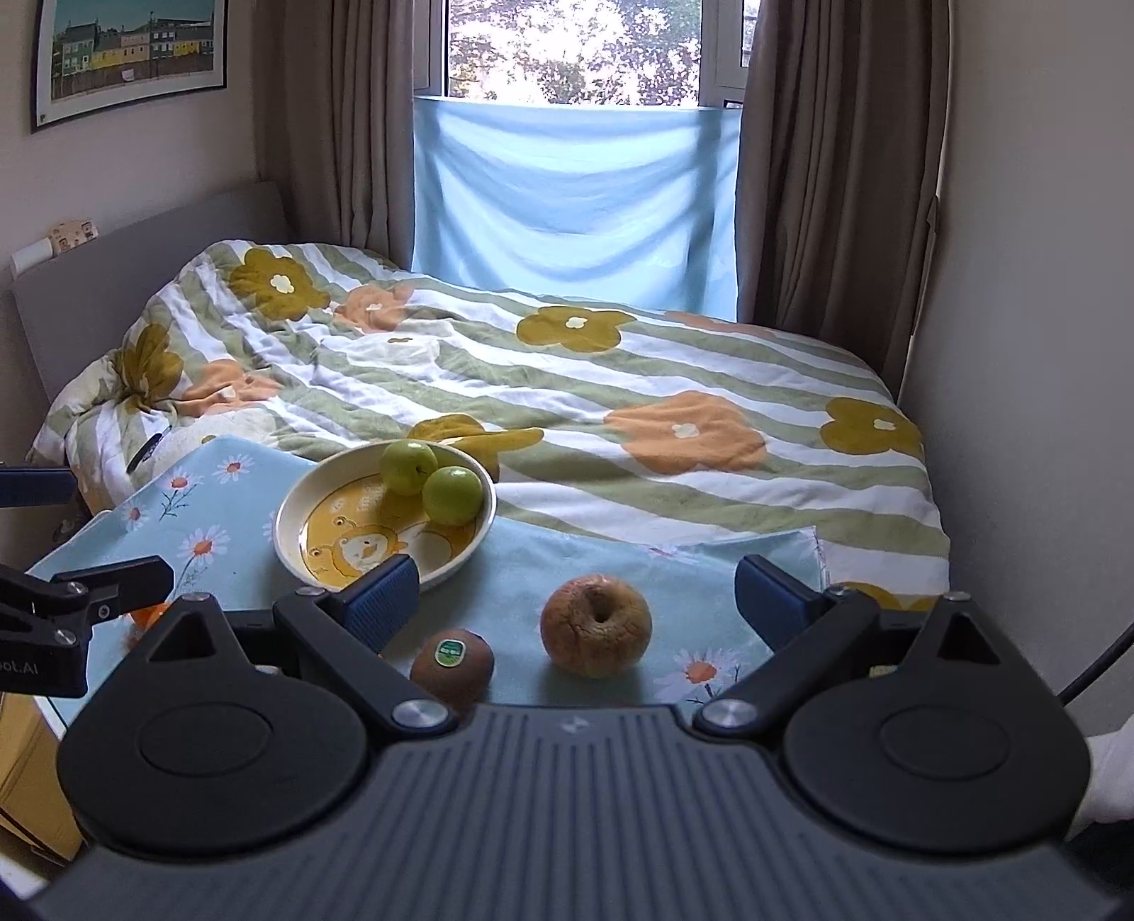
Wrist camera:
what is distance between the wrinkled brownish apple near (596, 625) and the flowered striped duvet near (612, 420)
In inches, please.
I'd say 25.4 inches.
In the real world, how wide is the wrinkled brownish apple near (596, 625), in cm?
7.0 centimetres, roughly.
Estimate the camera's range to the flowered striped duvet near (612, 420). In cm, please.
About 93.8 centimetres.
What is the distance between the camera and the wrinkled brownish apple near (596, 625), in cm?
Roughly 31.3 centimetres.
